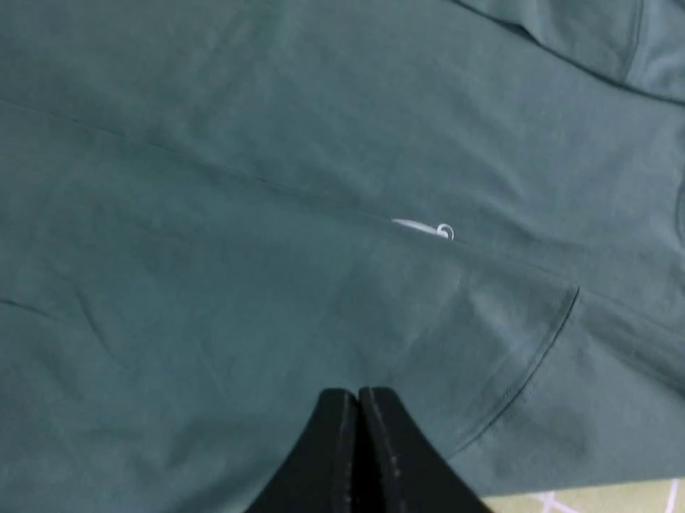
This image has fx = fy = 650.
Estimate the camera's range to the point at (x=548, y=238). approximately 32.4 cm
The point at (x=345, y=494) further away than the point at (x=215, y=23)? no
At what distance from the camera does the point at (x=68, y=159) appear? approximately 32.6 cm
Tell me the distance from the viewpoint to the point at (x=379, y=293). approximately 30.8 cm
